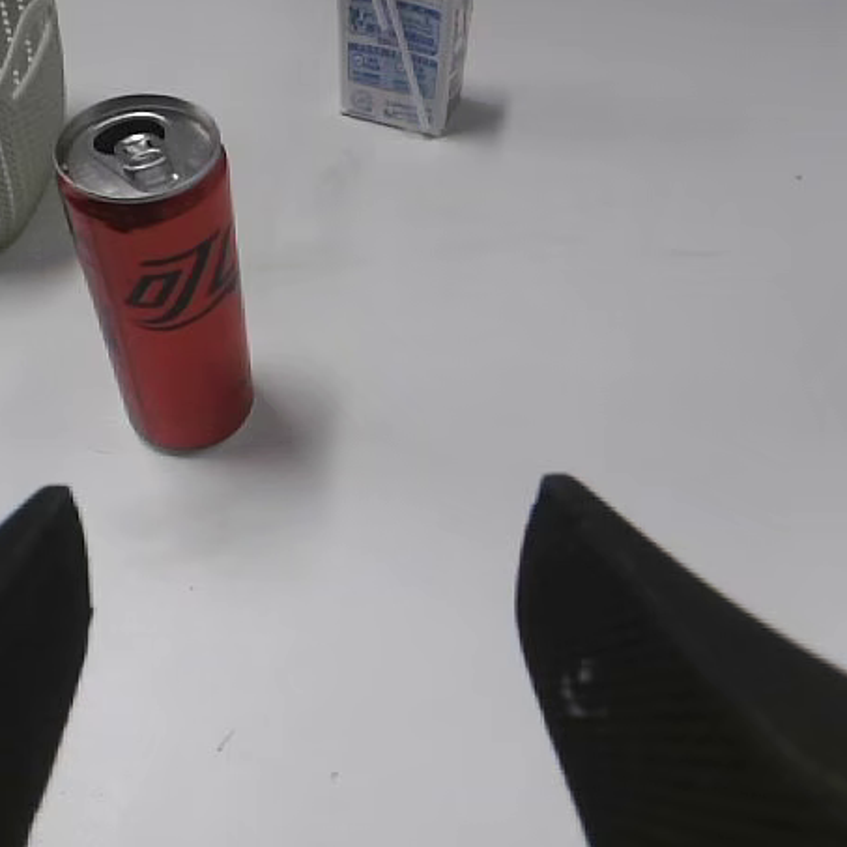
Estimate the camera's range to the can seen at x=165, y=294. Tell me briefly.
31.2 cm or so.

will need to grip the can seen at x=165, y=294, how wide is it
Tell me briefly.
It's about 5.2 cm across.

